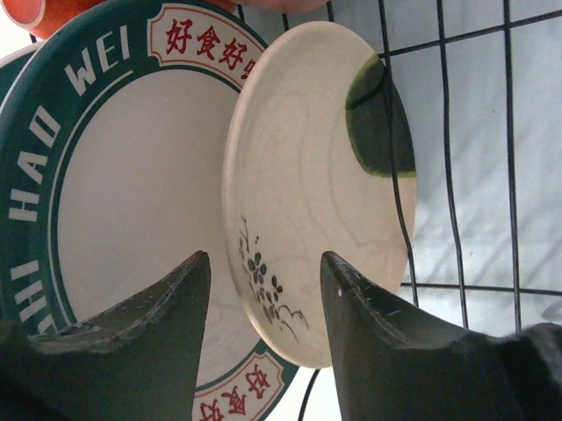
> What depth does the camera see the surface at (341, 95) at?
around 17.9cm
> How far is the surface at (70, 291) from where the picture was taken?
around 12.3cm
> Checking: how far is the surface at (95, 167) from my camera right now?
around 13.3cm
